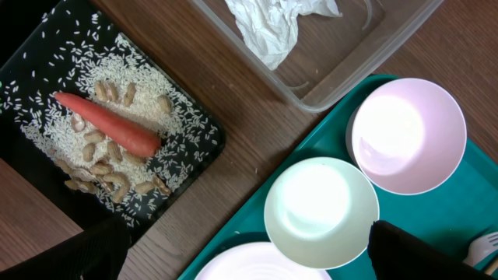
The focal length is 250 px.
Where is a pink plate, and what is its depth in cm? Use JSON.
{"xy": [253, 261], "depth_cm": 30.6}
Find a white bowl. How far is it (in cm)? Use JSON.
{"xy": [322, 201], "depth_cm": 29.6}
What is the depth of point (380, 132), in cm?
29.3
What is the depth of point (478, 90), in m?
0.301
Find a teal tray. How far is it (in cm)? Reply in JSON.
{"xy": [448, 215], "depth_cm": 30.7}
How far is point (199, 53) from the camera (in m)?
0.297
